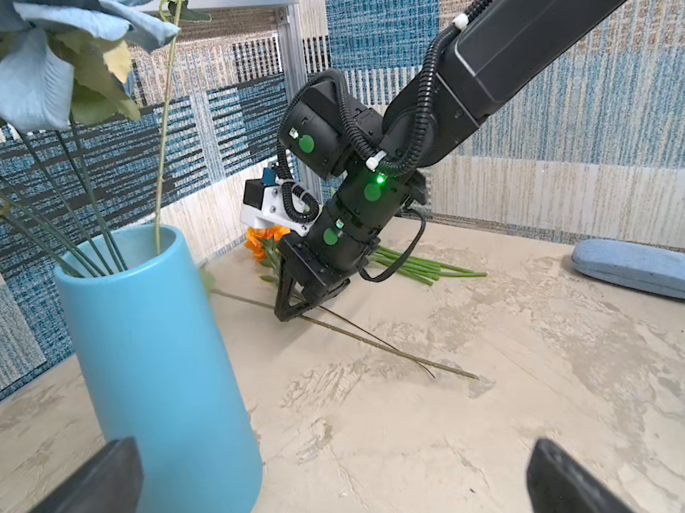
gripper has to go left to reach the blue vase at pixel (158, 383)? Return a boolean.
true
Would the blue vase at pixel (158, 383) remain out ahead of the end effector after it moves 9.5 inches forward? Return a boolean.
false
